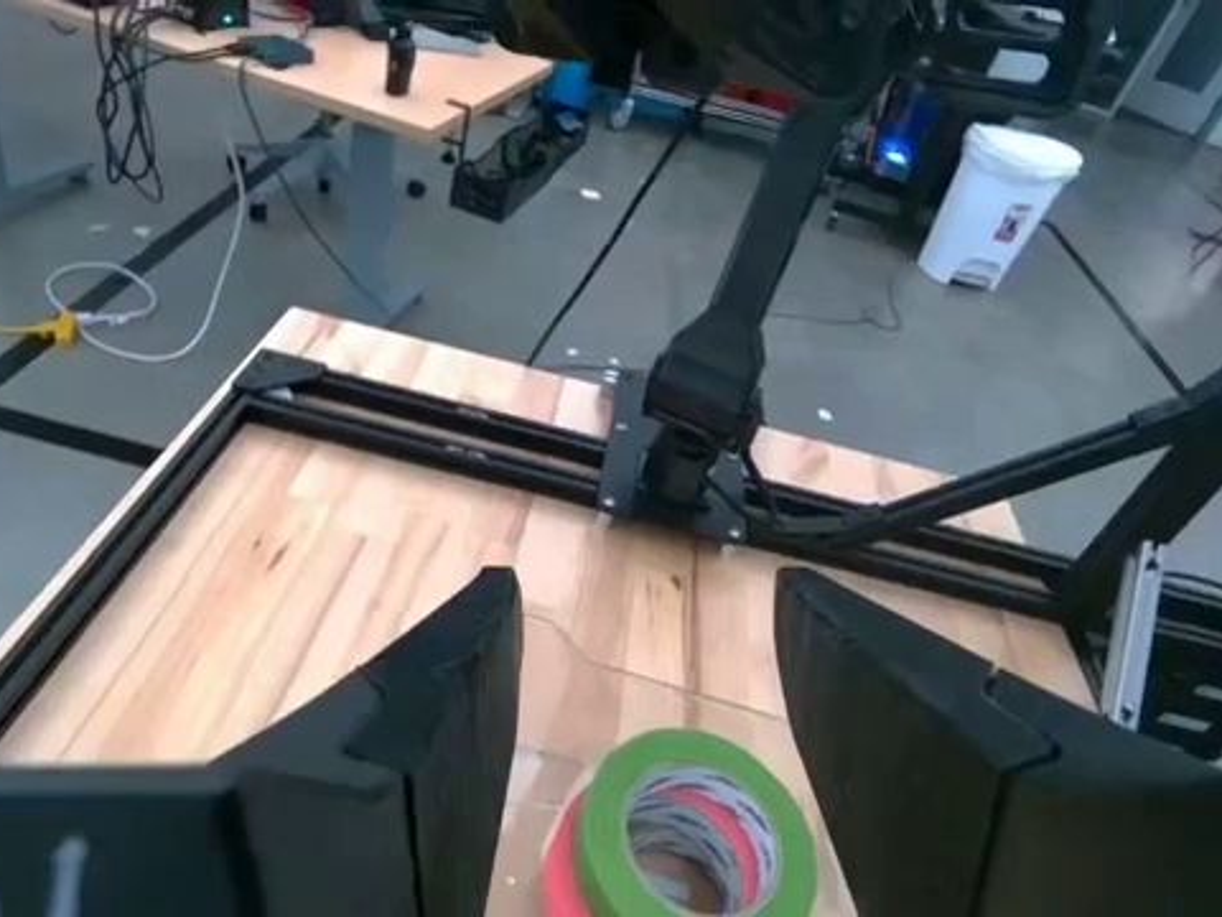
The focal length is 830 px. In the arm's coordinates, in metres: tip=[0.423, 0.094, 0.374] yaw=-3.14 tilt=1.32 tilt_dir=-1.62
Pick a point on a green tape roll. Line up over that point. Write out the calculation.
Green tape roll: at (665, 750)
Spot straight below the gripper: below the picture
Gap right in the picture: about 0.093 m
Gap up in the picture: about 0.198 m
Picture right, in the arm's axes = (cos(yaw), sin(yaw)) = (cos(-3.14), sin(-3.14)) = (-1.000, -0.002)
Picture up, in the arm's axes = (-sin(yaw), cos(yaw)) = (0.002, -1.000)
Move = gap right * picture right + gap up * picture up = 0.093 * (-1.000, -0.002) + 0.198 * (0.002, -1.000) = (-0.093, -0.198) m
Goal = tip + move = (0.423, 0.094) + (-0.093, -0.198) = (0.330, -0.104) m
Length of the move = sqrt((-0.093)^2 + (-0.198)^2) = 0.219 m
Lined up before moving (within 0.02 m)? 0.219 >= 0.02, so no
